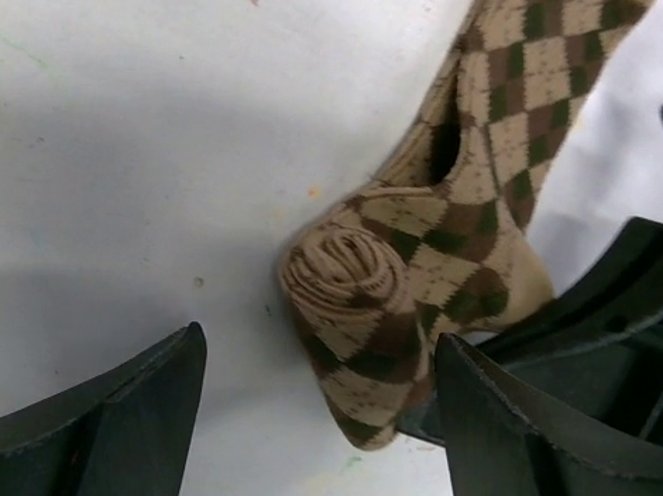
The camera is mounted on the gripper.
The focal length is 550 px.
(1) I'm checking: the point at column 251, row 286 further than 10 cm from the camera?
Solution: yes
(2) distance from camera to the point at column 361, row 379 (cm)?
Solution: ~16.9 cm
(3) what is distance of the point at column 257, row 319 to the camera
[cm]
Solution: ~16.7 cm
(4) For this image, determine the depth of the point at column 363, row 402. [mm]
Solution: ~174 mm
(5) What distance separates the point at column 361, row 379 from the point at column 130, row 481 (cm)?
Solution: ~8.6 cm
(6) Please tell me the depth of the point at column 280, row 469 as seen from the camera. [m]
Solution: ~0.187 m
